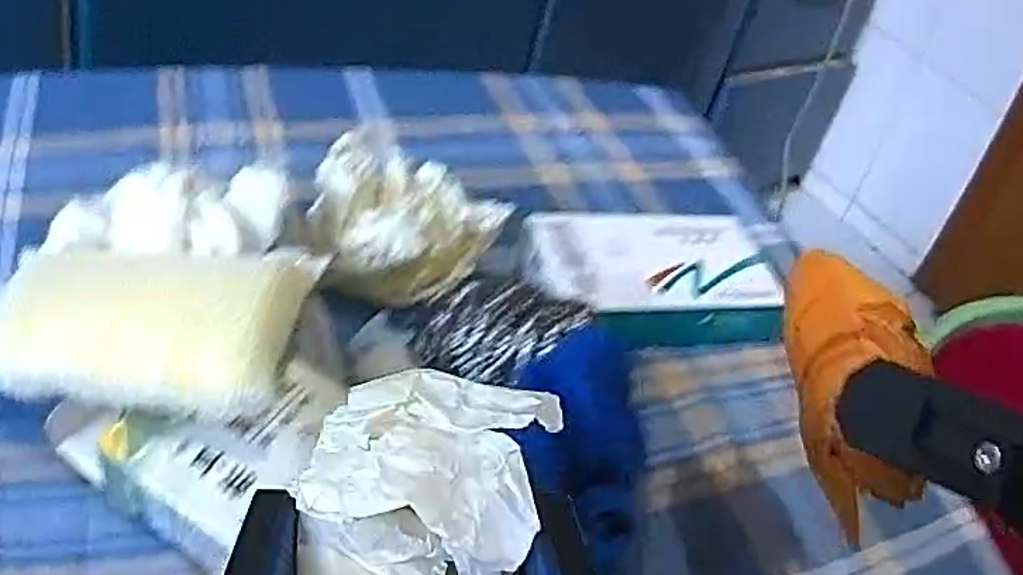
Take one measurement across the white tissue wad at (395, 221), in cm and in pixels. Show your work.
True size ≈ 4.9 cm
Opposite edges: (353, 294), (430, 163)
Size in the image = √((430 − 353)² + (294 − 163)²) = 152 px
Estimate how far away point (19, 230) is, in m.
0.287
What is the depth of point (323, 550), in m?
0.111
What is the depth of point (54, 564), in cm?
20.0
